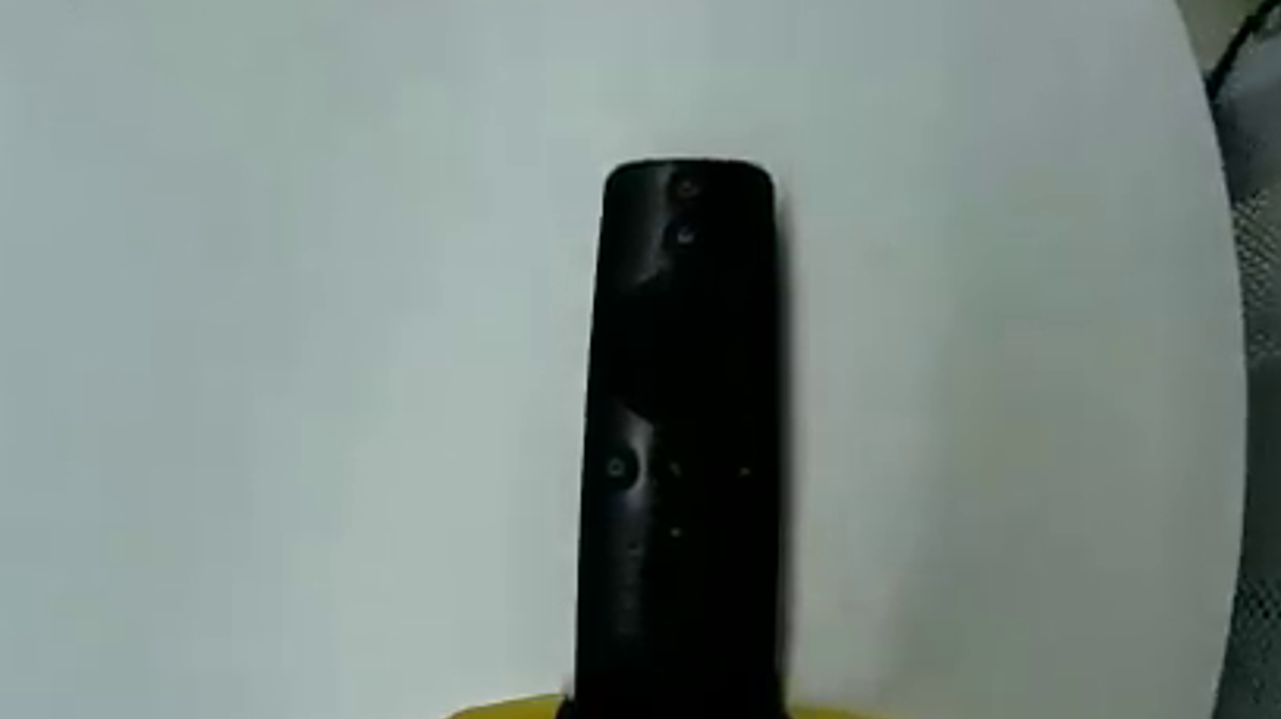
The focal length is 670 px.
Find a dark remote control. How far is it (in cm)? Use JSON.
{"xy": [676, 711], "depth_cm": 10.2}
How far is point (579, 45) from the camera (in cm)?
16.6
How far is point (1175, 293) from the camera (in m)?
0.139
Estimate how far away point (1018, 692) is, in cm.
11.8
